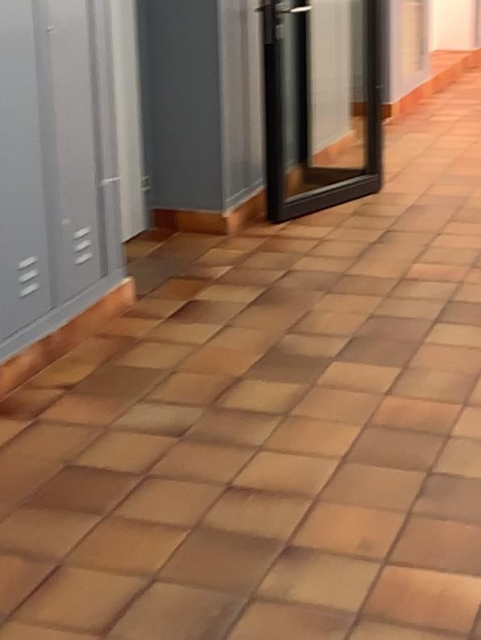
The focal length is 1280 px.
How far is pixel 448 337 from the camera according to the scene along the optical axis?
473 cm

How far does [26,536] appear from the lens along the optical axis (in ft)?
11.0

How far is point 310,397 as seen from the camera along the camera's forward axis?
4.22 m

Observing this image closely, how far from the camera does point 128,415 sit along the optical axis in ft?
13.4

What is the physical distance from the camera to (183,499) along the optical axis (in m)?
3.54

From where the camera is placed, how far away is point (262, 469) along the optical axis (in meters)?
3.71

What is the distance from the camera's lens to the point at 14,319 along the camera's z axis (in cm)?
440

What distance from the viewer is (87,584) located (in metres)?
3.13
